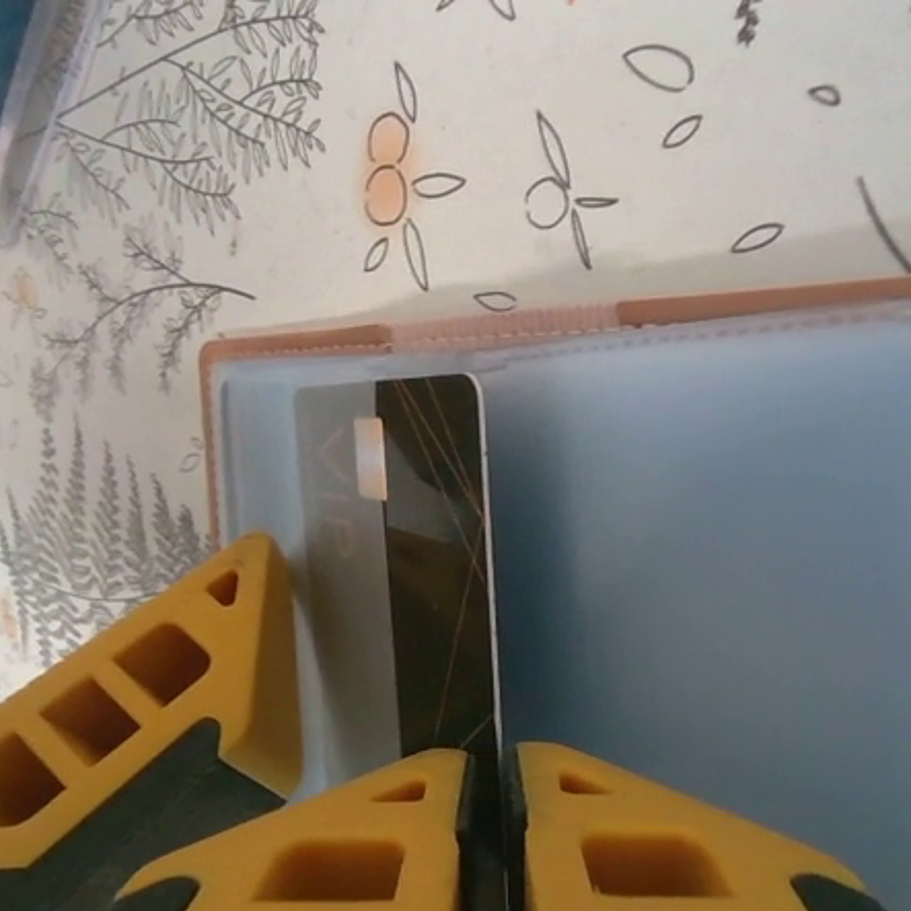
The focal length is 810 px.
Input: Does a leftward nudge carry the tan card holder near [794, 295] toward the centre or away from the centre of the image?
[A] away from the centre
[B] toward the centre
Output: [B]
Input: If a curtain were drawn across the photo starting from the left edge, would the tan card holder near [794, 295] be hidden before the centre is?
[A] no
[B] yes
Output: [A]
